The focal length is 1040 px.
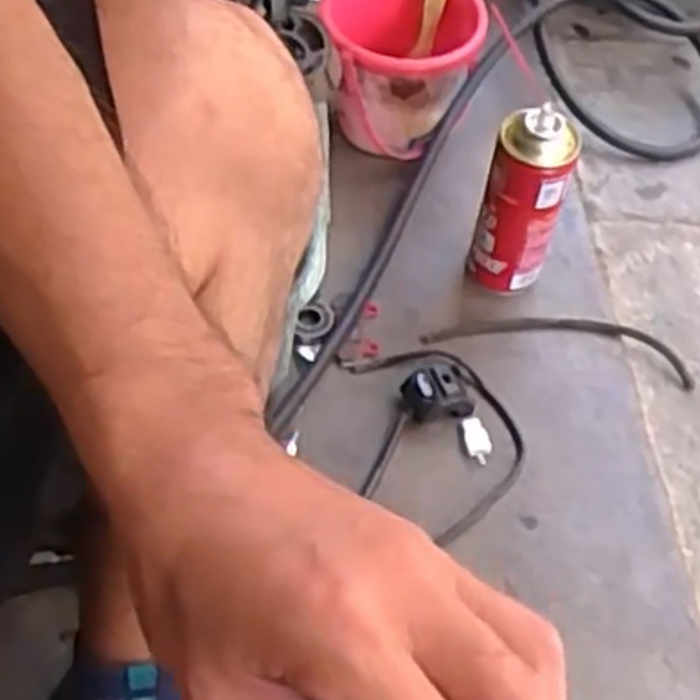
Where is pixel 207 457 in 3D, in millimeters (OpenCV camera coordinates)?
(-41, 31, 300)

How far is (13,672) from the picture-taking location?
0.72m

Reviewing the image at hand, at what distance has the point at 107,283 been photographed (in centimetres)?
31.1

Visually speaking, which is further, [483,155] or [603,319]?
[483,155]

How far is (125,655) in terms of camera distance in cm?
56.0

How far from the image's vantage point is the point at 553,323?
0.93 meters

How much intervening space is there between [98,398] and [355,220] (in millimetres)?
732

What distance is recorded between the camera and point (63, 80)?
347mm

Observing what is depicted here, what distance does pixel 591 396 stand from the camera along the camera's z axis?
2.940ft

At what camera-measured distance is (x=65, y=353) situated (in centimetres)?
30.8

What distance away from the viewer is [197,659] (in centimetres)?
27.7

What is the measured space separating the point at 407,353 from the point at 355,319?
0.06 meters

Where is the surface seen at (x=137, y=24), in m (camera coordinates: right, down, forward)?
(-0.078, -0.119, 0.385)

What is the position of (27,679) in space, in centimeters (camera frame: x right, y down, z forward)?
(-22.5, 23.0, 71.7)

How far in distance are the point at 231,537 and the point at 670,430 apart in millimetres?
677

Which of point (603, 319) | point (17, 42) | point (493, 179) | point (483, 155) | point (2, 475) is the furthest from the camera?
point (483, 155)

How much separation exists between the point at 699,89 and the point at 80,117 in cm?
96.7

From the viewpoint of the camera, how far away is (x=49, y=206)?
319 millimetres

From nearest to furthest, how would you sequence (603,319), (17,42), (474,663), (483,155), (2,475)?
(474,663) < (17,42) < (2,475) < (603,319) < (483,155)

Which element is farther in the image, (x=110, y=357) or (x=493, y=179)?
(x=493, y=179)

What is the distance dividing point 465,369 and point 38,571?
0.38 meters

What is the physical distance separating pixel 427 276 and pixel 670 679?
416mm

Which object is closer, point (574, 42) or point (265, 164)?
point (265, 164)
